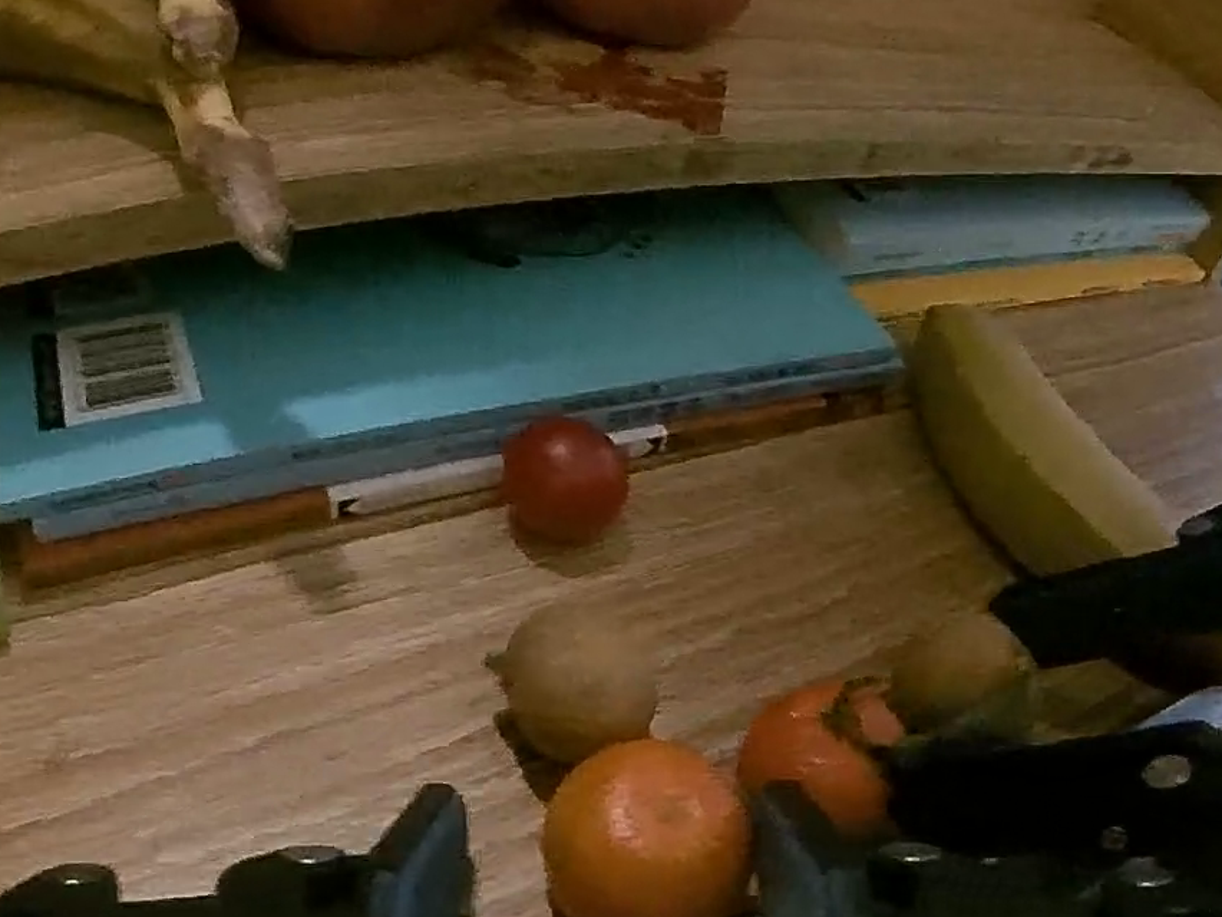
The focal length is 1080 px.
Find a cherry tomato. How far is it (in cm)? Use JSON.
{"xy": [562, 467], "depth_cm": 21.1}
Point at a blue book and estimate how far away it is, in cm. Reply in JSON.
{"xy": [211, 376], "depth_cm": 20.2}
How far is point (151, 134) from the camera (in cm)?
17.9
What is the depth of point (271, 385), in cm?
20.4
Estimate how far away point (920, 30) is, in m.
0.302
